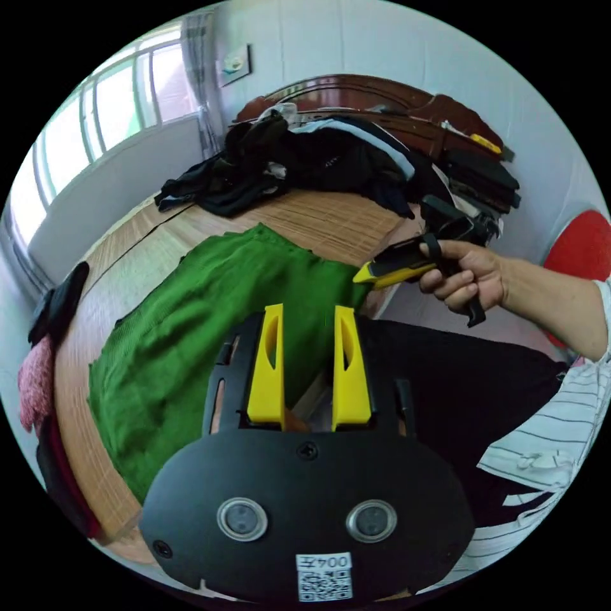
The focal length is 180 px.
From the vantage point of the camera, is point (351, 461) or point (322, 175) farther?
point (322, 175)

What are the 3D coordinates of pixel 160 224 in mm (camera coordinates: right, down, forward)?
(-671, -396, 581)

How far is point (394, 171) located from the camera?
51.0 cm

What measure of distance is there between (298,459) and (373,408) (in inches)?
1.44

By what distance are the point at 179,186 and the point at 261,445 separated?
112.7 cm

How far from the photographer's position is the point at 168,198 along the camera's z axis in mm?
661

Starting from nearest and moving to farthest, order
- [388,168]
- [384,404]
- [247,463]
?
[247,463] < [384,404] < [388,168]

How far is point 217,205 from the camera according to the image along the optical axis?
575 mm

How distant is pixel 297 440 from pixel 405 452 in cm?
3.7

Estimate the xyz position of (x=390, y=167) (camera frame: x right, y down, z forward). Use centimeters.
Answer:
(30.7, -55.0, 50.5)

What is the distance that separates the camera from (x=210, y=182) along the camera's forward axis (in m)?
0.65

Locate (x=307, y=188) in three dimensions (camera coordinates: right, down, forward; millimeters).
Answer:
(-7, -508, 633)

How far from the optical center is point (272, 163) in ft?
1.98

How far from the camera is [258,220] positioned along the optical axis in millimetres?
499

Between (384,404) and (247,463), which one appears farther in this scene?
(384,404)

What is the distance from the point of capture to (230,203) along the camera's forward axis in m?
0.56

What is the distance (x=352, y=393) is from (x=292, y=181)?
0.81m

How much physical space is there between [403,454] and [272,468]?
4.2cm

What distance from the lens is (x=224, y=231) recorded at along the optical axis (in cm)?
48.2

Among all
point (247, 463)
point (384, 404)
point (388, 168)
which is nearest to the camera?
point (247, 463)

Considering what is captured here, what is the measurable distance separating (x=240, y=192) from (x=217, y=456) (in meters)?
0.77

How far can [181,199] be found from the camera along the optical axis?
0.67 metres
